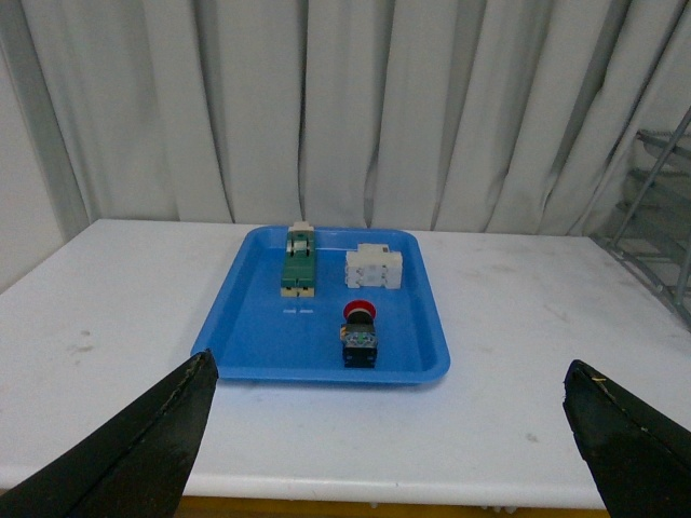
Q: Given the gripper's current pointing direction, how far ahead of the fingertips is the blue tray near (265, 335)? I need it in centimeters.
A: 32.2
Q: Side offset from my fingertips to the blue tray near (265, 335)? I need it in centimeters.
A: 10.3 to the left
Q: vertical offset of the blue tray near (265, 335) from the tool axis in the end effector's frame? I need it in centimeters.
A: 25.6 down
